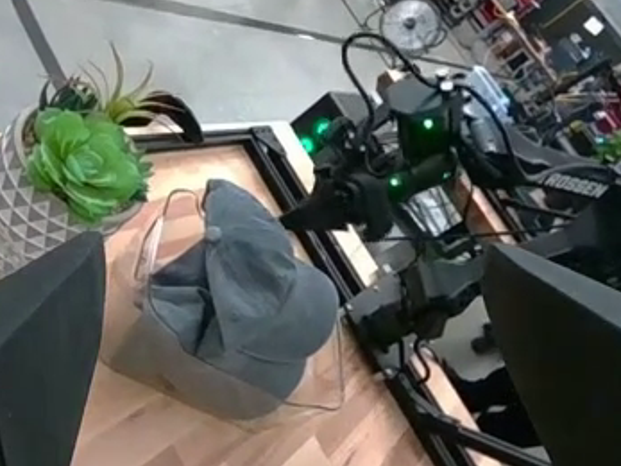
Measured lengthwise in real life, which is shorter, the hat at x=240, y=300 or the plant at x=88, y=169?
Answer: plant
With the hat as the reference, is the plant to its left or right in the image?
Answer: left
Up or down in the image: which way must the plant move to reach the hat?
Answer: down
